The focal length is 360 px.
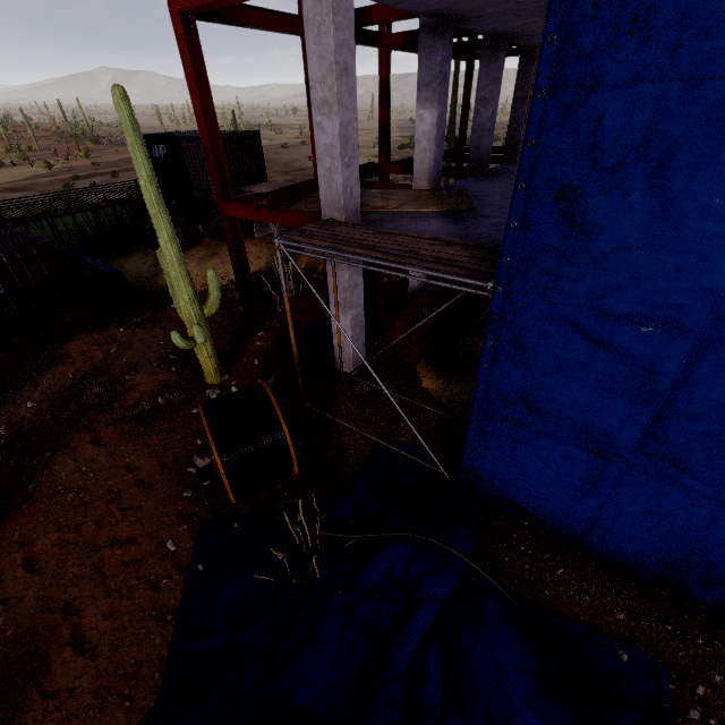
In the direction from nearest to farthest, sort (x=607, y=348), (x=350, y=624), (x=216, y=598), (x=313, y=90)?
(x=607, y=348) < (x=350, y=624) < (x=216, y=598) < (x=313, y=90)

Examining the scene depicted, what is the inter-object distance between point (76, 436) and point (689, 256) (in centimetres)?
1091

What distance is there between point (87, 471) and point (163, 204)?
563 cm

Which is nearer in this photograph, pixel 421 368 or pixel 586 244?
pixel 586 244

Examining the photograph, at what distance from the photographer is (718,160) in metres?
2.92

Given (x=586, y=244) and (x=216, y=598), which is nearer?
(x=586, y=244)

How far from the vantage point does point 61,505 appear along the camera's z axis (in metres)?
6.79

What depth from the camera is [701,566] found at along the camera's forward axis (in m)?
4.73

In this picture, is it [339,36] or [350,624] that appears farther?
[339,36]

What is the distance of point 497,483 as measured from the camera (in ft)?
20.2

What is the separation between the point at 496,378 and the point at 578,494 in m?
2.12

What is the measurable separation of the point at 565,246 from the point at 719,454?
2.85 m

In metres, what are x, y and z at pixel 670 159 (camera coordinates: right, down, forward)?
(2.61, -1.73, 3.08)

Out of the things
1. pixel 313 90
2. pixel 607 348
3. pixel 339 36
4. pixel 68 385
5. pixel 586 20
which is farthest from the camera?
pixel 68 385

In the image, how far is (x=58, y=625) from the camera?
5184mm

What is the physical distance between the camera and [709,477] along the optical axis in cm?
414

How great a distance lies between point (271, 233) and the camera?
761 inches

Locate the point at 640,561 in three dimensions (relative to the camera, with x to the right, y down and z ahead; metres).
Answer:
(4.02, 2.88, 5.24)

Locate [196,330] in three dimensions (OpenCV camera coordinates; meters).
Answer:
(-3.73, -0.73, 8.15)

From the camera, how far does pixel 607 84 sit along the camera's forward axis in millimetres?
3084

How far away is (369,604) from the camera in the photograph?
513 cm

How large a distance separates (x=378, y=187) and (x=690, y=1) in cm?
918

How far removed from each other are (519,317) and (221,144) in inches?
343
